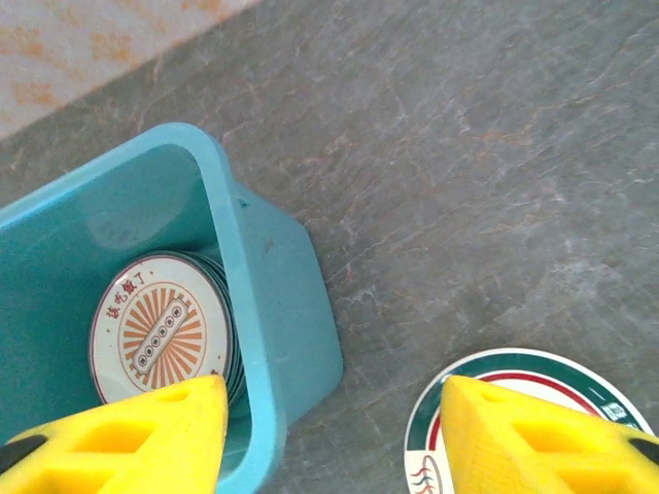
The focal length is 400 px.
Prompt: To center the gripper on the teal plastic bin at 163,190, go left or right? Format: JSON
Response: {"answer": "left"}

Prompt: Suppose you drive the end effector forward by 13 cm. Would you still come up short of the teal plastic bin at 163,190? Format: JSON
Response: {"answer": true}

